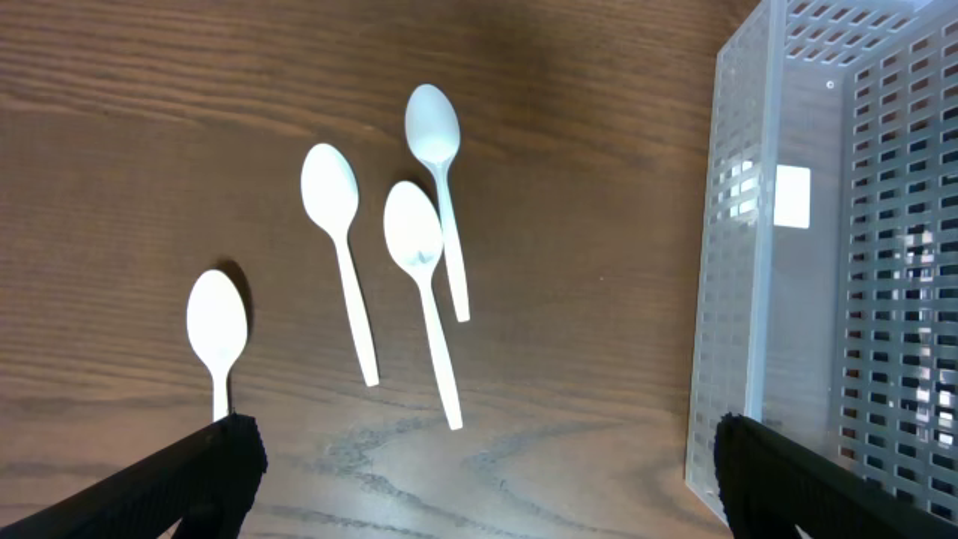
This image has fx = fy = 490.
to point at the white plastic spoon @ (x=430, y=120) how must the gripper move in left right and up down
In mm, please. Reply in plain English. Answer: You'd go 36 mm left and 17 mm up.
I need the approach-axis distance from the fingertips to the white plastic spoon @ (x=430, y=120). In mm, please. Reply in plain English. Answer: Roughly 277 mm ahead of the tips.
